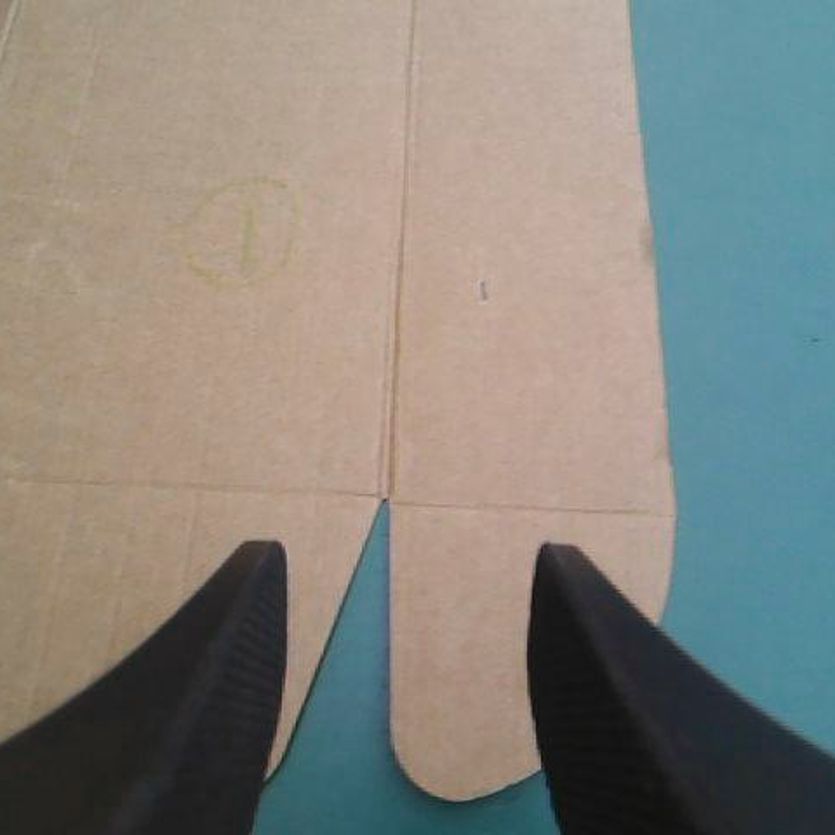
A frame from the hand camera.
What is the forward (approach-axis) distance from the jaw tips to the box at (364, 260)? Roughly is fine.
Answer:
That'd be 9 in.
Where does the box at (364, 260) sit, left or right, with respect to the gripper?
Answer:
That's left.
